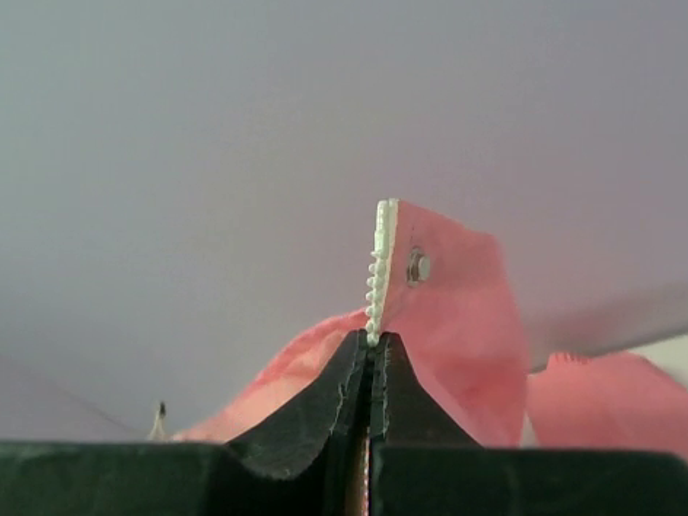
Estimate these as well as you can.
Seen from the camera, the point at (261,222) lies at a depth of 0.624 m.
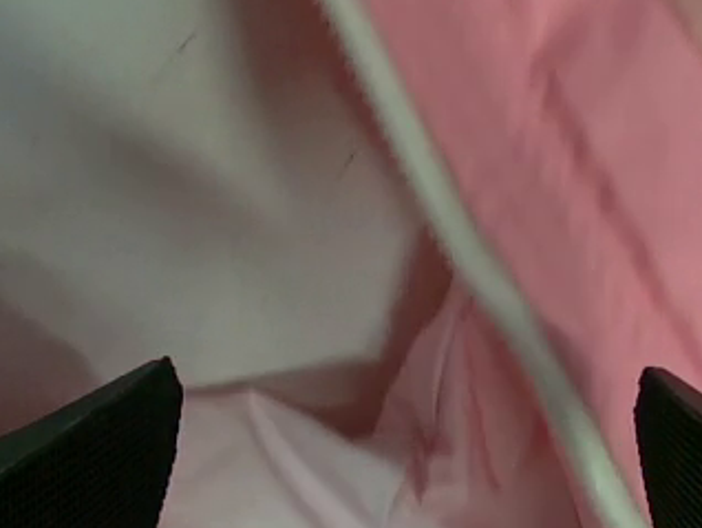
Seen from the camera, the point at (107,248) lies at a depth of 0.202 m.
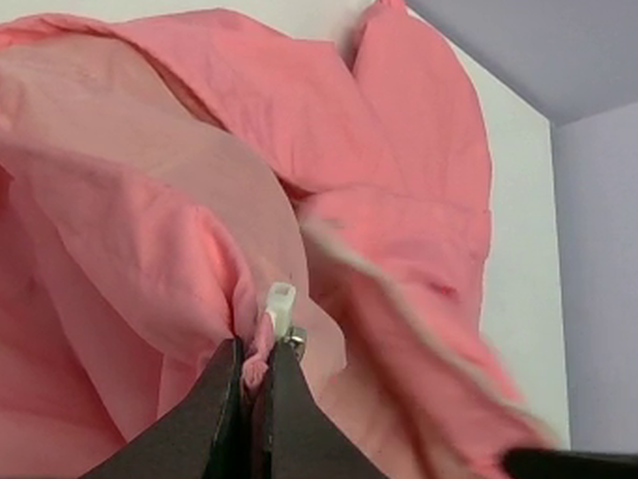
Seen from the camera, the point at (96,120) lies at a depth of 0.253 m.
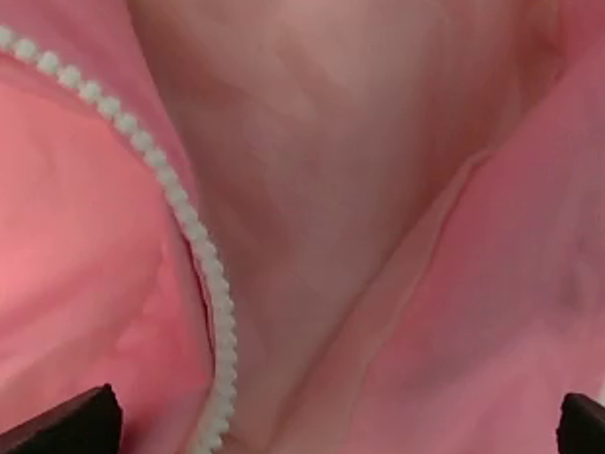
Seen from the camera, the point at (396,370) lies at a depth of 0.174 m.
